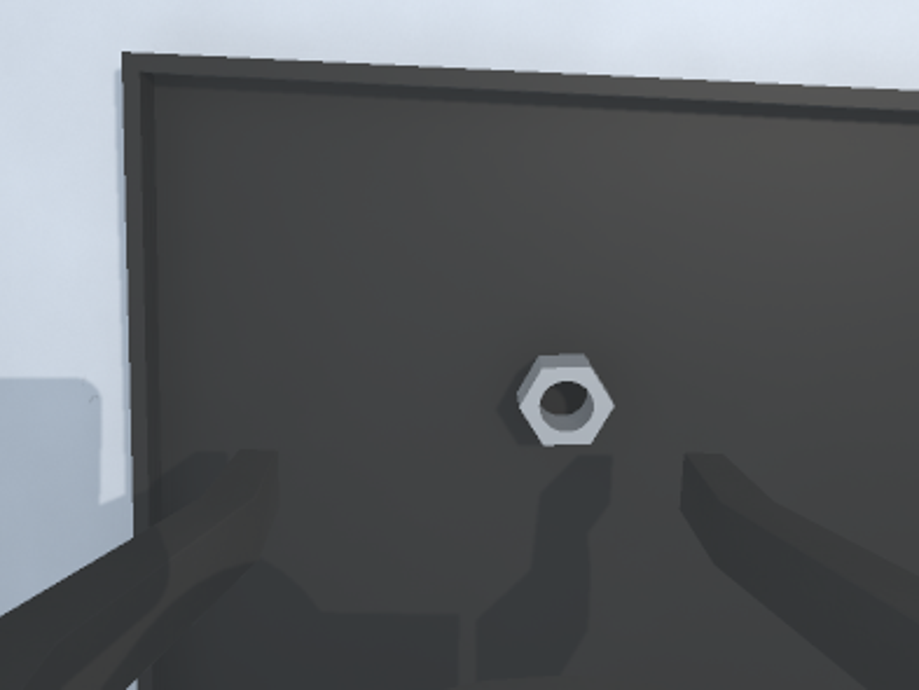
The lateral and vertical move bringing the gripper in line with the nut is 25 millimetres right and 1 millimetre up.
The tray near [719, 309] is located 73 millimetres from the end effector's fingertips.
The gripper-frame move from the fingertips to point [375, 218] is 24 millimetres left, 49 millimetres up and 38 millimetres forward.
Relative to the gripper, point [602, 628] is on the right.
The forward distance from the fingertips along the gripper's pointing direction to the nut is 29 millimetres.
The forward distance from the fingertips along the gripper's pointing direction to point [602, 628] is 33 millimetres.
